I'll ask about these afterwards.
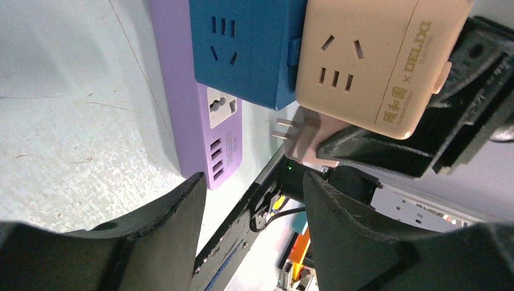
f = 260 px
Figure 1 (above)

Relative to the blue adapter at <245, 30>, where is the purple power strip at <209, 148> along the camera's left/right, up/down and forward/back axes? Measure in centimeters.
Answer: 3.0 left, 5.5 down, 7.2 forward
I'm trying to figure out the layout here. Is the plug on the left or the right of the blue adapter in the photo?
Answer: right
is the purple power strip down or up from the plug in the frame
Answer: down
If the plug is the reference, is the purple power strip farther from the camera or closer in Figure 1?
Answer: farther
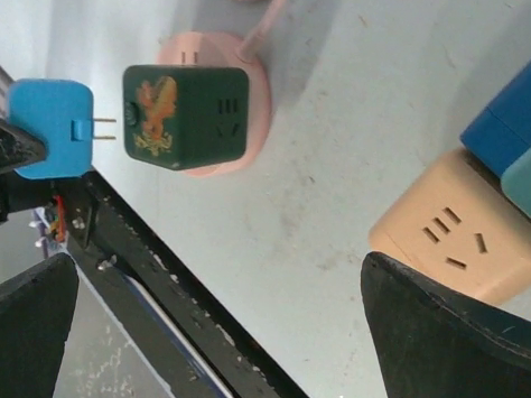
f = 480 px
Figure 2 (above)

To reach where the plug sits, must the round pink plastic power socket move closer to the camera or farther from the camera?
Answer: closer
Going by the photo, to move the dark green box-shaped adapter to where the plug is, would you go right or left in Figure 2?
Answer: right
